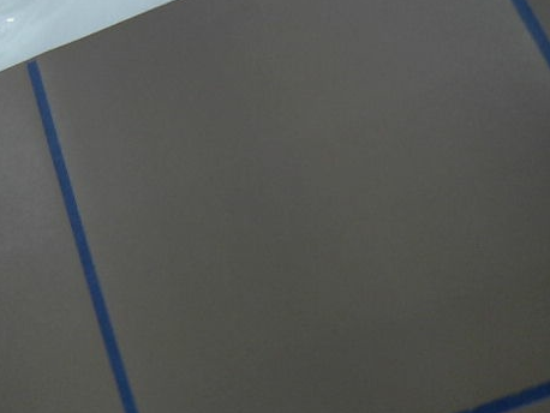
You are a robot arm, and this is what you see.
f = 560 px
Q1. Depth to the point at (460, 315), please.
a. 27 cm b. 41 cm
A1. b

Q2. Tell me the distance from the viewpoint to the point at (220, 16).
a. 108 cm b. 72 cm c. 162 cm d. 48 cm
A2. d

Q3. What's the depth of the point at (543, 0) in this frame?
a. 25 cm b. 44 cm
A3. b

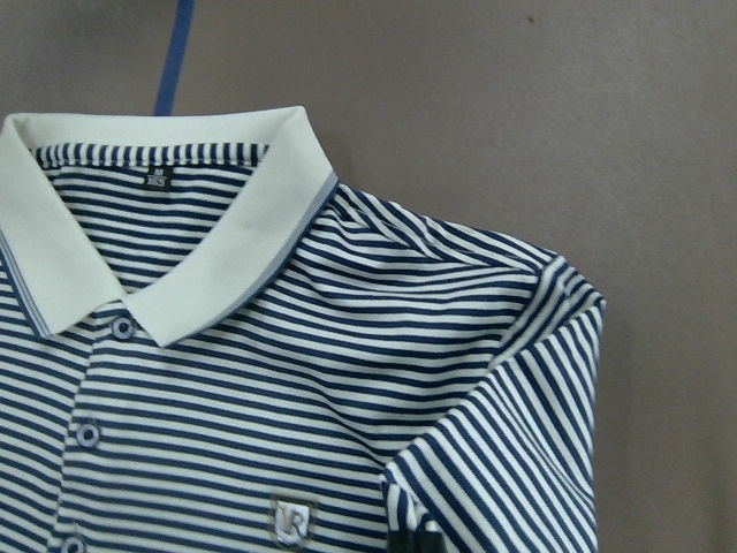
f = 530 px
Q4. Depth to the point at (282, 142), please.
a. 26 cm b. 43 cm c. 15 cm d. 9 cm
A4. a

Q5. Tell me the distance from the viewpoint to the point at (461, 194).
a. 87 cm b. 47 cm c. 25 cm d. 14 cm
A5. c

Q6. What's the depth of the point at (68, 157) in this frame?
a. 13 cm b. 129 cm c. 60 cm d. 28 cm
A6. d

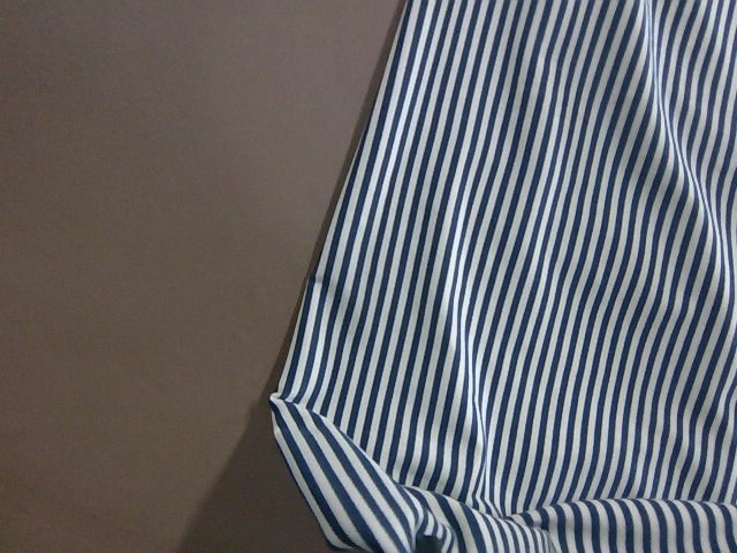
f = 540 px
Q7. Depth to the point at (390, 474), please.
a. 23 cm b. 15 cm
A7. a

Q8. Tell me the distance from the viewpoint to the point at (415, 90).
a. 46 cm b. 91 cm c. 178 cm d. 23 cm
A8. d

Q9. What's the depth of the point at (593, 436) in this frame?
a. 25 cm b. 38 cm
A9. a

